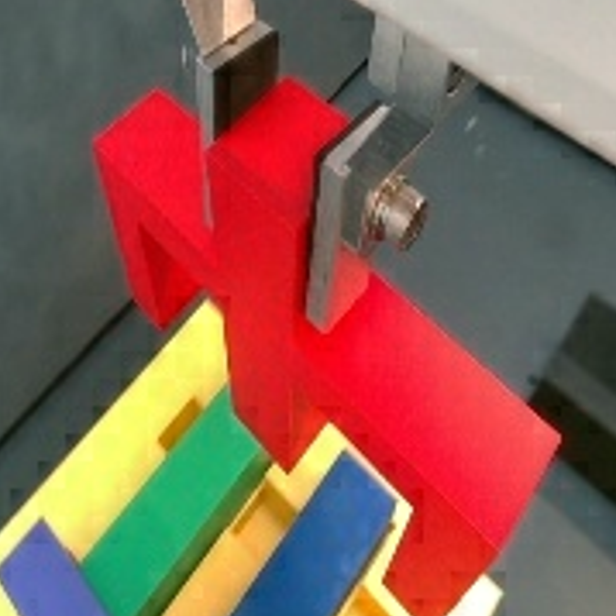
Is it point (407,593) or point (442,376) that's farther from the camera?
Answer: Point (407,593).
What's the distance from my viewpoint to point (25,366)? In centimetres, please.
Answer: 38.1 cm.
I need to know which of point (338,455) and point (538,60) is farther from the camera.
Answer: Point (338,455).
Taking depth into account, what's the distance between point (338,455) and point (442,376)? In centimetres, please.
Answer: 15.9 cm.
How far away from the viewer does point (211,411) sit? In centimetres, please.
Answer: 30.8 cm.
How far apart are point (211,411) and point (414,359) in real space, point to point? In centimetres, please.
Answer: 18.1 cm.
